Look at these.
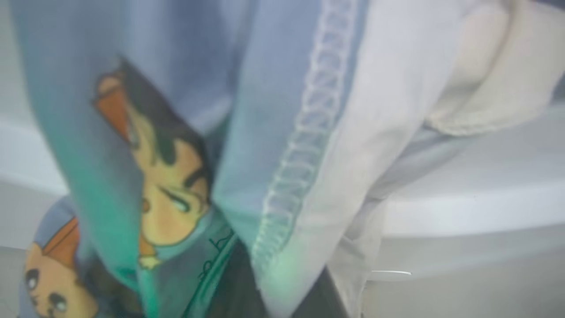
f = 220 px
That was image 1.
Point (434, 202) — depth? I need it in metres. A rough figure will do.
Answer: 0.12
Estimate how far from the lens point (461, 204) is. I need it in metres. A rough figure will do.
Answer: 0.11
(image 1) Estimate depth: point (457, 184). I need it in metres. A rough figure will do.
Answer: 0.11
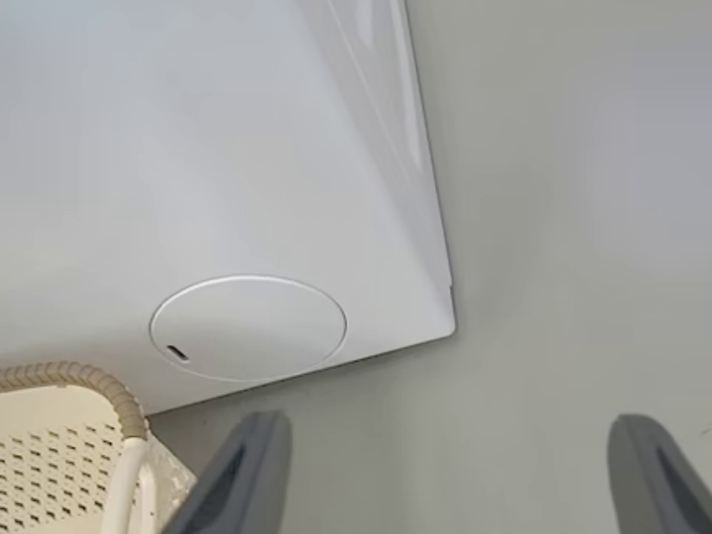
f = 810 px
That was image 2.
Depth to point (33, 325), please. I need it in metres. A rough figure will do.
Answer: 0.43
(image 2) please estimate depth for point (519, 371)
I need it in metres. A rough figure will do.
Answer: 0.46
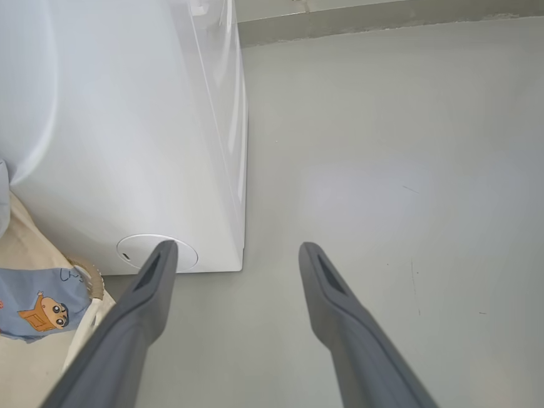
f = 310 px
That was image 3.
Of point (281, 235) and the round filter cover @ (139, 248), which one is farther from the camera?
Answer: point (281, 235)
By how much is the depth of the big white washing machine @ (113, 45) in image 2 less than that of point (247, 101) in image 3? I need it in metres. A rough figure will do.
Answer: 0.43
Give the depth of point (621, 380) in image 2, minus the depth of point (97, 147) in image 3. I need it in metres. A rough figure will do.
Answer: 0.19
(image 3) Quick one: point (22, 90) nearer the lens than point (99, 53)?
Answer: nope
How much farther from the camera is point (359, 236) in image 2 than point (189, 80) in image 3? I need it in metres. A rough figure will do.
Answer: 0.19
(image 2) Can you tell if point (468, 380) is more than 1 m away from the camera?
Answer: nope
